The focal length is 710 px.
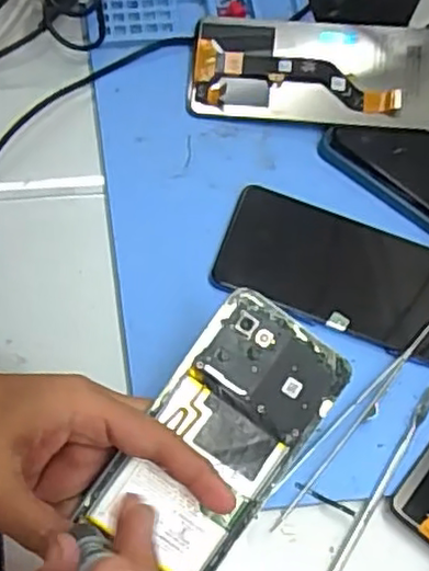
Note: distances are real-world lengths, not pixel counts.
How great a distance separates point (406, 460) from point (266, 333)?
4.48 inches

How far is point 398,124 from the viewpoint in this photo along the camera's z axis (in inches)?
18.51

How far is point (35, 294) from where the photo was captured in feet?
1.340

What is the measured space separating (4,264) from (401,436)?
246mm

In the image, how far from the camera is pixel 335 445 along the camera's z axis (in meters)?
0.389

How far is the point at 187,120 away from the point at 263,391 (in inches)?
7.59

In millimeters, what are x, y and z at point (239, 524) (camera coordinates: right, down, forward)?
(13, 120, 345)

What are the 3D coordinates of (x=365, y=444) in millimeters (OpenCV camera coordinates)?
(82, 89, 394)

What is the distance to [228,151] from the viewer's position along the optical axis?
0.458 metres

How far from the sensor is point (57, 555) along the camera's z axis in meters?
0.250

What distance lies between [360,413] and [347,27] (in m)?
0.249

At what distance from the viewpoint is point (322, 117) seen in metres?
0.471

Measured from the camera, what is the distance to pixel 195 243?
42.9 centimetres

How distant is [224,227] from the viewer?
437 millimetres

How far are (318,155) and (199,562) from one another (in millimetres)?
261

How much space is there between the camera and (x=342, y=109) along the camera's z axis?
0.471m

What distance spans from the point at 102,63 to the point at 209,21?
0.236 ft

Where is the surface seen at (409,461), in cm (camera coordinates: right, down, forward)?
(10.5, 9.8, 39.5)
